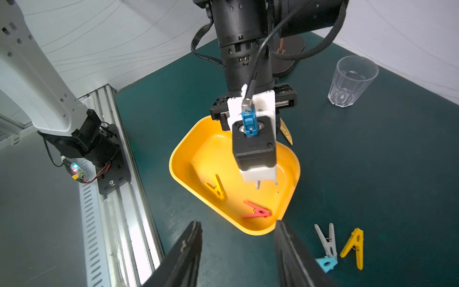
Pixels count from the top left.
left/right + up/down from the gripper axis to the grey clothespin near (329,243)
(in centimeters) right: 16.7 / down: 19.1
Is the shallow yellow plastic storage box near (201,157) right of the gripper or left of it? left
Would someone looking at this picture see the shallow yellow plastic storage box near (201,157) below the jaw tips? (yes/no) no
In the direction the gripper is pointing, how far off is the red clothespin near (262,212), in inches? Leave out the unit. 6.8
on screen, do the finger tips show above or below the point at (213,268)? above
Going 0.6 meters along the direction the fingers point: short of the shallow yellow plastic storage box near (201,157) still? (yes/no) no
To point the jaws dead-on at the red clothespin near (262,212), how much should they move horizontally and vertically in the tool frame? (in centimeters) right: 5.6 / down: 18.1
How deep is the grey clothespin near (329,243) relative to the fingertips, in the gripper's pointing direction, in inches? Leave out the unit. 4.7
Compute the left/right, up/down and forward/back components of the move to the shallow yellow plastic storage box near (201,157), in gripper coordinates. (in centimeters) left: 8.3 / down: 12.9 / forward: 28.5
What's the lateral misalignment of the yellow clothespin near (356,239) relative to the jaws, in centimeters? right: 21.3
